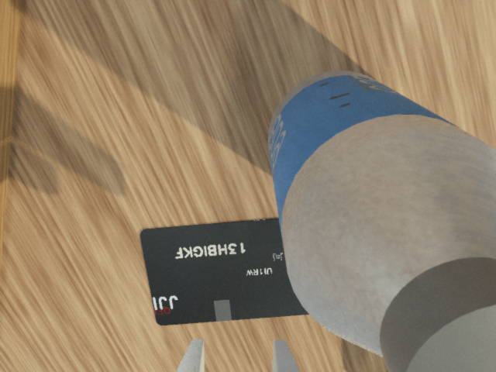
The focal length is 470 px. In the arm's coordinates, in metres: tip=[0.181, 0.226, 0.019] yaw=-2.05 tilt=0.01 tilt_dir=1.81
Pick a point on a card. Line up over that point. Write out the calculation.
Card: at (218, 272)
Spot straight below the gripper: (240, 266)
Offset right in the picture ≈ -0.010 m
Offset up in the picture ≈ -0.004 m
Picture right, in the arm's axes = (cos(yaw), sin(yaw)) = (cos(-2.05), sin(-2.05)) = (-0.461, -0.887)
Picture up, in the arm's axes = (-sin(yaw), cos(yaw)) = (0.887, -0.461)
Move = offset right × picture right + offset up × picture up = -0.010 × (-0.461, -0.887) + (-0.004) × (0.887, -0.461) = (0.001, 0.011) m
Target = tip + move = (0.181, 0.226) + (0.001, 0.011) = (0.182, 0.237) m
Length of the move = √(0.001² + 0.011²) = 0.011 m
Lined up already (within 0.02 m)? 0.011 < 0.02, so yes
